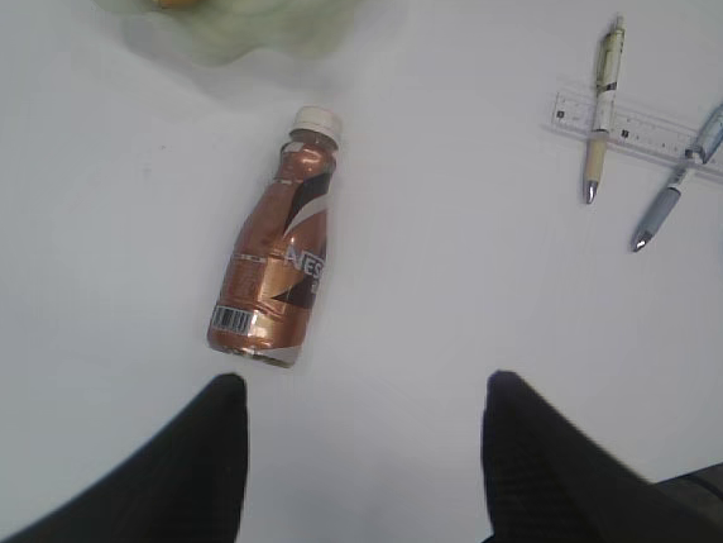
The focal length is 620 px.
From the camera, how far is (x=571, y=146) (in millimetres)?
460

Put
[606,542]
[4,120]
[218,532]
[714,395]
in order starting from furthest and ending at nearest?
[714,395]
[4,120]
[218,532]
[606,542]

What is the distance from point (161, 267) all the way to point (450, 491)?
24.1 centimetres

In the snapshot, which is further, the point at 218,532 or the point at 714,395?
the point at 714,395

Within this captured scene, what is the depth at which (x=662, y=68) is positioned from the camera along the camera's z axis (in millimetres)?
477

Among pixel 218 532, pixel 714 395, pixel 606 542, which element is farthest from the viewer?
pixel 714 395

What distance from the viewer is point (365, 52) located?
0.449 meters

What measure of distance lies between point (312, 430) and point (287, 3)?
0.981 ft

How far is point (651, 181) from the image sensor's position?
0.464 m

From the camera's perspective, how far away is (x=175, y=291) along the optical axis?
0.409 metres

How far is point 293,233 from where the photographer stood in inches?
14.55

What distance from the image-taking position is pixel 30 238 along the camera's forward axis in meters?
0.402

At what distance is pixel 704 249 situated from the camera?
462 mm

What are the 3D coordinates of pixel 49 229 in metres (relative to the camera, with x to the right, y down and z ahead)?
(-0.202, -0.027, 0.404)

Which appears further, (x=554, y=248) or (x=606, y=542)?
(x=554, y=248)

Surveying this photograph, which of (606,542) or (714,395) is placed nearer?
(606,542)

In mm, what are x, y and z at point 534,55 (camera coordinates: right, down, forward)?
(129, -162, 466)

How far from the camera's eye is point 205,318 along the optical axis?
0.409 metres

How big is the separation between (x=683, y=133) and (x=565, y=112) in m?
0.091

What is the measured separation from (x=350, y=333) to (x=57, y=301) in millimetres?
189

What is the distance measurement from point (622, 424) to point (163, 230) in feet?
1.113

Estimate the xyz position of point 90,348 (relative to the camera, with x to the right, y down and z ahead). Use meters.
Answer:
(-0.172, 0.049, 0.397)

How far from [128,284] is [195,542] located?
0.343 metres
